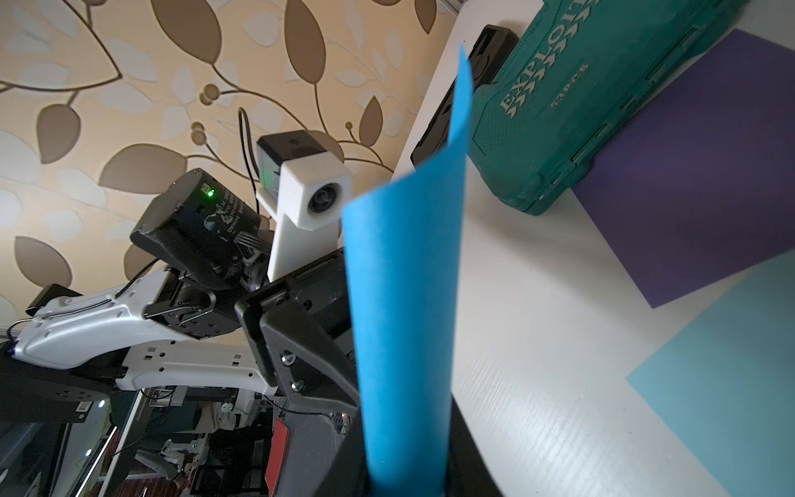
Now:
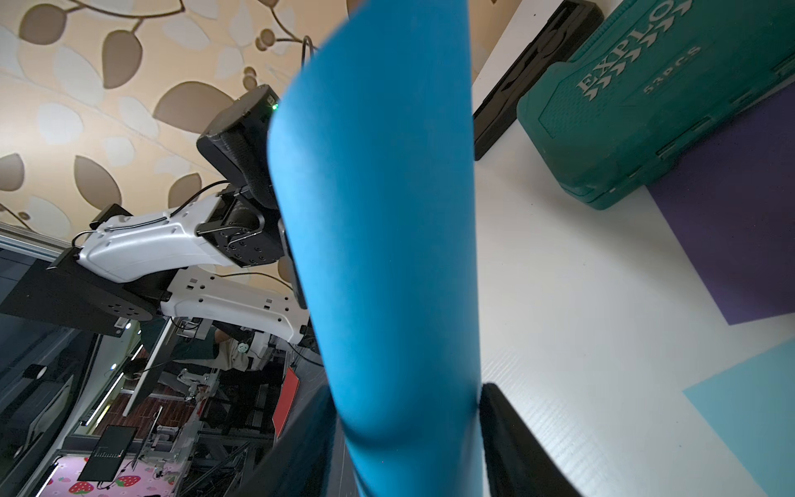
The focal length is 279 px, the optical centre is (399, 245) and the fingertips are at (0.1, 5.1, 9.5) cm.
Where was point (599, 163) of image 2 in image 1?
[525, 175]
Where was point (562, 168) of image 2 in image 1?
[497, 183]
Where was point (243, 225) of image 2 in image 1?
[193, 304]
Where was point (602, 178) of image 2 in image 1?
[530, 188]
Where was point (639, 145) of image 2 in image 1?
[554, 155]
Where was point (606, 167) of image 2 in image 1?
[531, 178]
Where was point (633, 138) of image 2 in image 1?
[548, 149]
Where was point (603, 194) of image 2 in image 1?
[534, 202]
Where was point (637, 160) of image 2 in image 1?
[556, 168]
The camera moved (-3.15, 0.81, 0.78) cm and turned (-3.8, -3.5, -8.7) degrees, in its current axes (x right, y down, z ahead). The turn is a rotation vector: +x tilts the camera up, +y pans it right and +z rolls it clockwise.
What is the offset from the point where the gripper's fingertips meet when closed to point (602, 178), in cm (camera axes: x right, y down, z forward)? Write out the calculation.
Match in image 1: (530, 188)
Lens distortion: small
Without the rotation = (530, 188) rotated by (3.8, 3.5, 8.7) degrees = (562, 189)
Disparity in x = 562 - 602 = -40 px
Pixels from centre = 562 - 399 = 163 px
Depth = (focal length * move right - pixels from centre * move ahead) / disparity = (279 * (-3.15) - 163 * 0.78) / (-40) = (-878.85 - 127.14) / (-40) = -1005.99 / (-40) = 25.1 cm
Right of the camera ~ 18.3 cm
Down from the camera ~ -5.6 cm
From the fingertips = (right, down, depth) - fingertips = (18.3, -5.6, 25.1) - (0.1, 5.1, 9.5) = (18.2, -10.7, 15.6) cm
If I closed now, would that point be between the fingertips? no
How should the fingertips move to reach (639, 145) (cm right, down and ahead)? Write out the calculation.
Match in image 1: (554, 155)
Lens distortion: small
Without the rotation = (554, 155) rotated by (3.8, 3.5, 8.7) degrees = (595, 158)
Disparity in x = 595 - 639 = -44 px
Pixels from centre = 595 - 399 = 196 px
Depth = (focal length * move right - pixels from centre * move ahead) / disparity = (279 * (-3.15) - 196 * 0.78) / (-44) = (-878.85 - 152.88) / (-44) = -1031.73 / (-44) = 23.4 cm
Right of the camera ~ 20.2 cm
Down from the camera ~ -7.9 cm
From the fingertips = (right, down, depth) - fingertips = (20.2, -7.9, 23.4) - (0.1, 5.1, 9.5) = (20.1, -13.0, 13.9) cm
If I closed now, would that point be between the fingertips? no
